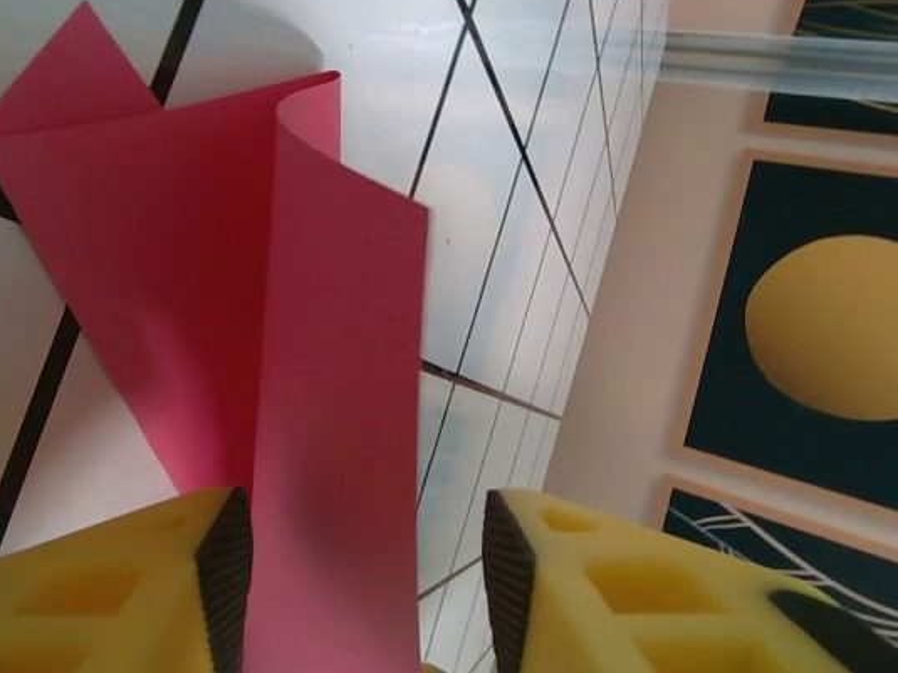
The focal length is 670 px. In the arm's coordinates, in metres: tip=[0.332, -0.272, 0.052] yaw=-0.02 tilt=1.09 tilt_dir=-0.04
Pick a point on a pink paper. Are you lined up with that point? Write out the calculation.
Pink paper: at (239, 276)
Where the gripper would land if it went straight down: (150, 429)
Error right in the image ≈ 0.017 m
Error up in the image ≈ 0.024 m
Image right, in the arm's axes = (cos(yaw), sin(yaw)) = (cos(-0.02), sin(-0.02)) = (1.000, -0.020)
Image up, in the arm's axes = (-sin(yaw), cos(yaw)) = (0.020, 1.000)
Move = error right × image right + error up × image up = 0.017 × (1.000, -0.020) + 0.024 × (0.020, 1.000) = (0.017, 0.024) m
New position = tip + move = (0.332, -0.272) + (0.017, 0.024) = (0.349, -0.248) m
Distance to move = √(0.017² + 0.024²) = 0.029 m
Lined up (within 0.02 m)? 0.029 ≥ 0.02, so no
